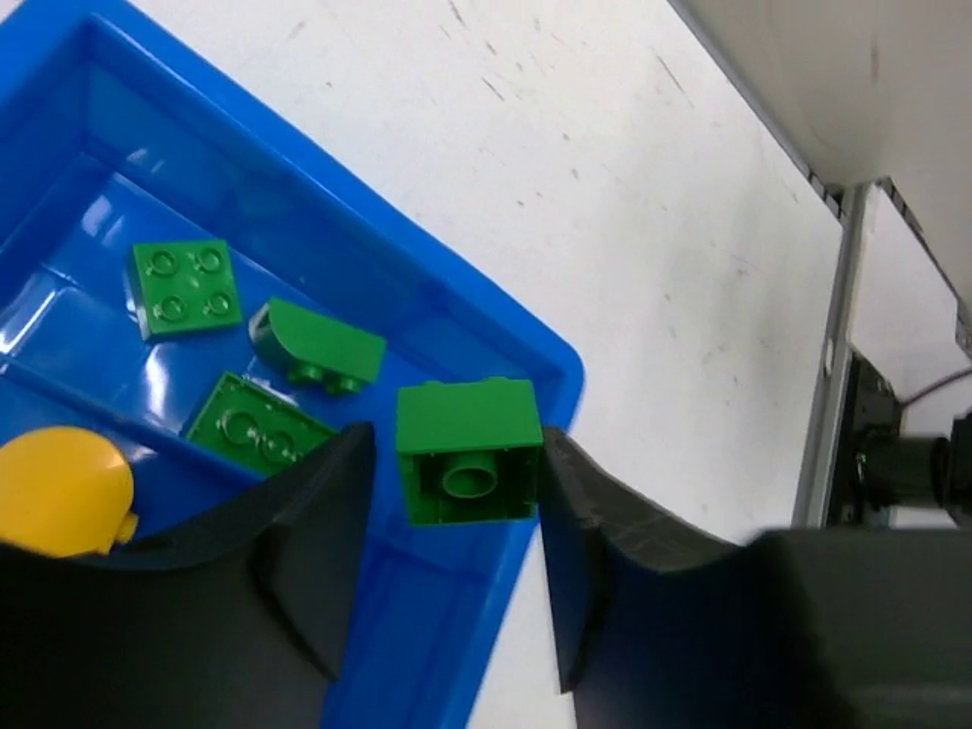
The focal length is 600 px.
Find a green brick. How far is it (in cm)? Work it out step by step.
Pixel: (184, 289)
Endpoints: (176, 244), (192, 332)
Size in the image = sqrt((192 - 176)^2 + (332 - 244)^2) = 89 px
Physical size ≈ 3.2 cm
Depth = focal length * physical size / size in the image = 600 * 3.2 / 89 = 21.6 cm
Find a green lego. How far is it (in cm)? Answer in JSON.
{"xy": [471, 436], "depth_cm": 13.4}
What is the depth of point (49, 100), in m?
0.159
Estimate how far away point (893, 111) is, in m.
0.552
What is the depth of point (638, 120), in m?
0.406
